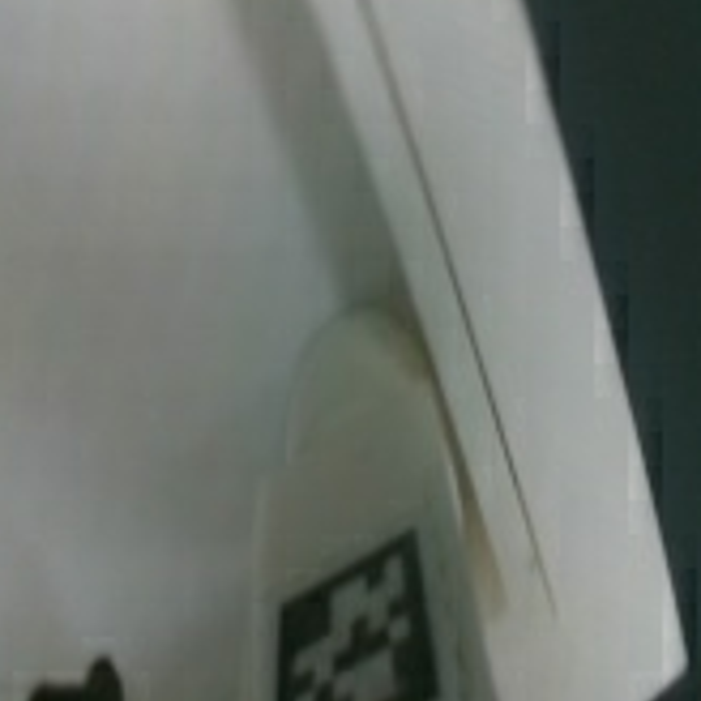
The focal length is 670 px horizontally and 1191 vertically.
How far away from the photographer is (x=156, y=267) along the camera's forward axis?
13.6cm

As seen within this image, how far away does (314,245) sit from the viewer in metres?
0.137

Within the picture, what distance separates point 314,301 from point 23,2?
0.203ft

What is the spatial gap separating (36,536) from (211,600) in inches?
1.50

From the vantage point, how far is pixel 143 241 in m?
0.135

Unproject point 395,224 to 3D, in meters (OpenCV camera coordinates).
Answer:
(0.007, -0.012, 0.110)

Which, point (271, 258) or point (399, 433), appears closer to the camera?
point (399, 433)

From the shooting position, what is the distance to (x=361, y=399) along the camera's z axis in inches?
4.61

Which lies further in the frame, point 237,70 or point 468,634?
point 237,70

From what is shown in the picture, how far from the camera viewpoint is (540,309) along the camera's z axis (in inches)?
4.49

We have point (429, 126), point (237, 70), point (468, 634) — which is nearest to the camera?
point (468, 634)

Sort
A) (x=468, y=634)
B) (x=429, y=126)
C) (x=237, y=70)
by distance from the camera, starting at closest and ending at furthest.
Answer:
1. (x=468, y=634)
2. (x=429, y=126)
3. (x=237, y=70)

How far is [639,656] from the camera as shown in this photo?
0.130 metres

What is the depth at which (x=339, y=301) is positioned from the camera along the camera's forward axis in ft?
0.457

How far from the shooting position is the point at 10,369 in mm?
140

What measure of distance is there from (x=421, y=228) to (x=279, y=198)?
0.036 metres

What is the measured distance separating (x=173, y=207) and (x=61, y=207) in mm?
21

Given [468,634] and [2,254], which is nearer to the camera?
[468,634]

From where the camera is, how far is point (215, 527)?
149 mm

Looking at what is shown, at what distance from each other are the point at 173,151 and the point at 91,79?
1.6cm

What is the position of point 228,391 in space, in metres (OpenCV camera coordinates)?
(-0.026, 0.005, 0.142)

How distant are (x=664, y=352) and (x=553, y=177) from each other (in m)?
0.055

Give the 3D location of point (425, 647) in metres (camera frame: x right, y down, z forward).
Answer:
(0.009, 0.020, 0.082)
